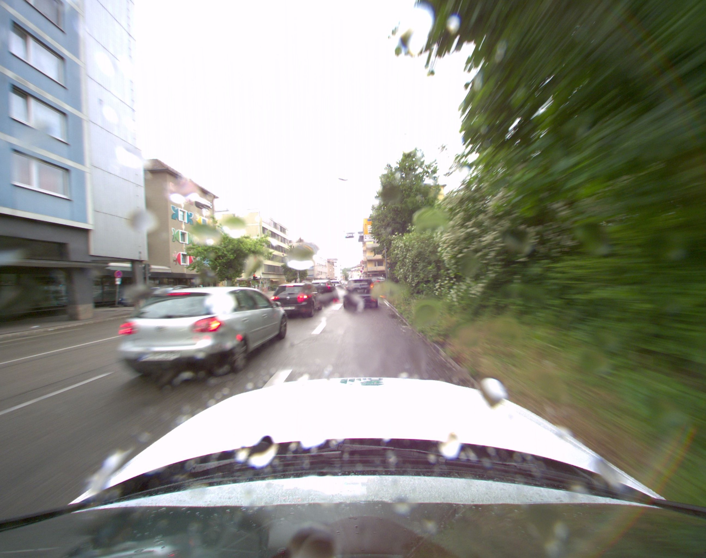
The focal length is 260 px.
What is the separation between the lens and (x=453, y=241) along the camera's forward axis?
5.40 meters

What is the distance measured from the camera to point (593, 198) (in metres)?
1.89

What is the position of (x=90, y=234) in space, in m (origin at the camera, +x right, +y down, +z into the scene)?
(-14.19, -2.26, 14.00)

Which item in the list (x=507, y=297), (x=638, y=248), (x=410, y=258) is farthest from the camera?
(x=410, y=258)

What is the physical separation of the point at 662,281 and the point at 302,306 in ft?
32.1

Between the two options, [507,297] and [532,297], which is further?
[507,297]

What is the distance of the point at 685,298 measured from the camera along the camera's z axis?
191 cm

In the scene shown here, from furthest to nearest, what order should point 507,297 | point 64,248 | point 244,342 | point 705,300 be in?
point 64,248 → point 507,297 → point 244,342 → point 705,300

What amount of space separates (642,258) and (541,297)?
1.73 m

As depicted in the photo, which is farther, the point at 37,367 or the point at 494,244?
the point at 37,367

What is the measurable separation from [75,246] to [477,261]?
18526 millimetres

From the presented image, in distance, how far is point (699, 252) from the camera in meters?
1.95

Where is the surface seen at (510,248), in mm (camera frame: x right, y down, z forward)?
(2714, -502, 4692)

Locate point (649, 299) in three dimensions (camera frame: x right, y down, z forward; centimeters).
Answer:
(228, 17, 207)

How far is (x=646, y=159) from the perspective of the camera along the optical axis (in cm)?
154

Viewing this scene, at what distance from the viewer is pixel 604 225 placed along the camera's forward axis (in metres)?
2.36

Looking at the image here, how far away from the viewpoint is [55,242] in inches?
490

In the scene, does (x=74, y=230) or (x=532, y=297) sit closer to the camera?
(x=532, y=297)

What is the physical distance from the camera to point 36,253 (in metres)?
13.8

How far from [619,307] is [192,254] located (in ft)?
110

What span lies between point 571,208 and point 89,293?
19.8 metres

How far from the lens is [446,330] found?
5.96 metres

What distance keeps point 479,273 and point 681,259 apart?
347cm
